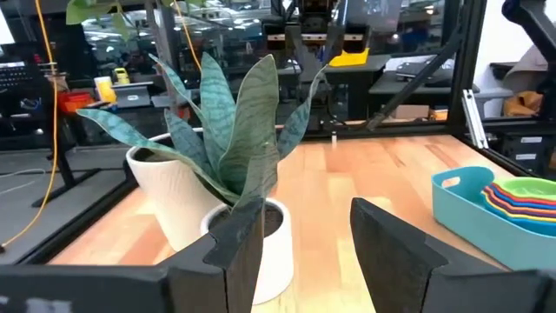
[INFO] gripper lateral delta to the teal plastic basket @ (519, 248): 22.5 centimeters to the right.
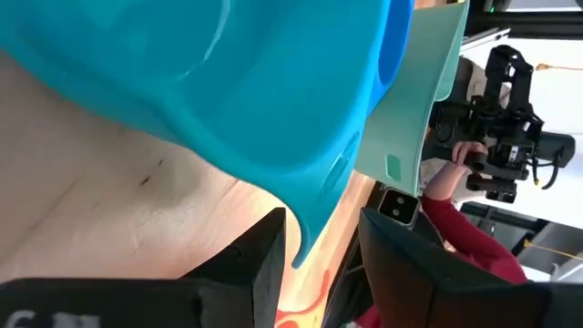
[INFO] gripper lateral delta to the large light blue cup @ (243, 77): 2.5 centimeters to the left.
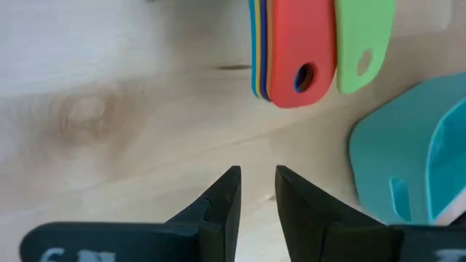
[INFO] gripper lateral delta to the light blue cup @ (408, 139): 9.3 centimeters to the right.
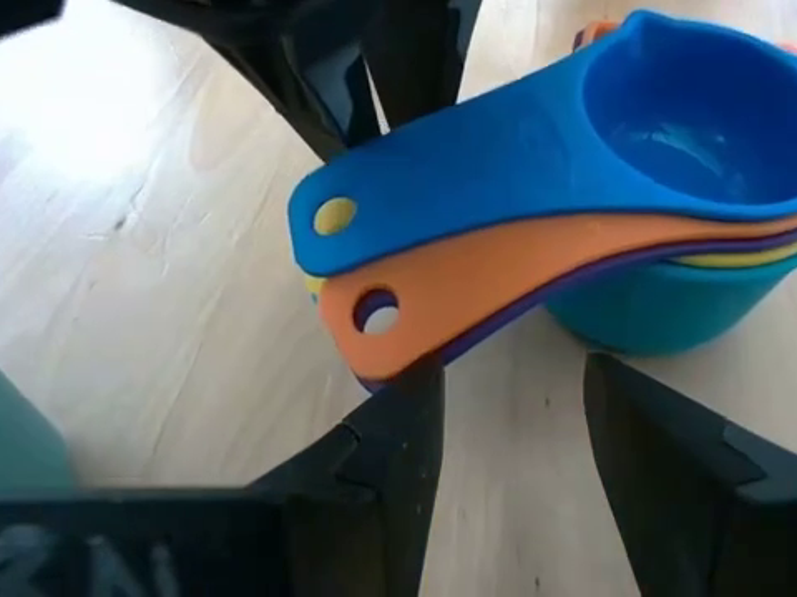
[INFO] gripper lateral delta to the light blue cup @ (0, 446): 10.2 centimeters to the left.
